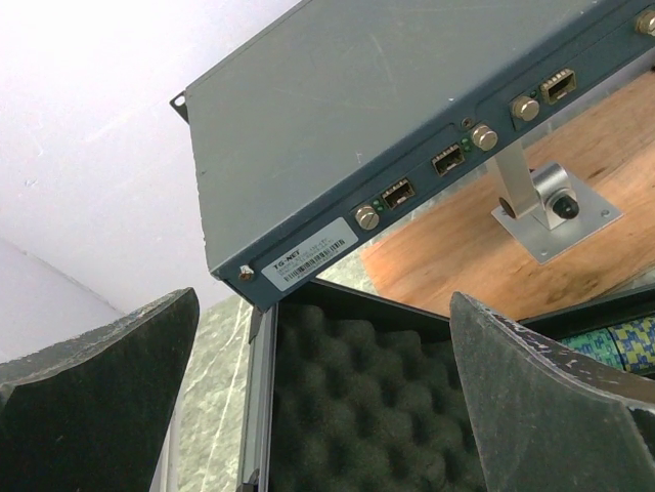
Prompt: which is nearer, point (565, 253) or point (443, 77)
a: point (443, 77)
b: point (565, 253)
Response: a

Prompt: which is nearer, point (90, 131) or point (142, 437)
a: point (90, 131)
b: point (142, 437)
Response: b

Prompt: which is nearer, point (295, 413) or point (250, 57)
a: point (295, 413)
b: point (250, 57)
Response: a

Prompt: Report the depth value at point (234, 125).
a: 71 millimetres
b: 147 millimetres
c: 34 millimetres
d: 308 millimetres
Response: d

